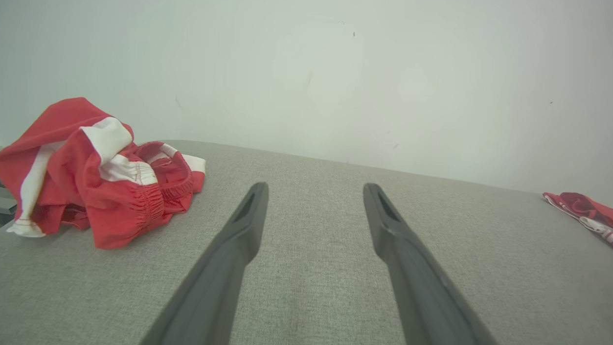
Input: Which sits in front relative to the camera, pixel [208, 208] or pixel [113, 310]?
1: pixel [208, 208]
2: pixel [113, 310]
Output: 2
Input: i need the depth for pixel [118, 321]
1: 16.9 centimetres
2: 9.6 centimetres
Output: 1
Input: Checking: how far is pixel [113, 310] from pixel [208, 208]?
1: 6.4 centimetres
2: 13.2 centimetres
Output: 2
Input: Pixel [258, 73] — depth?
1: 80.2 centimetres
2: 57.1 centimetres
Output: 2
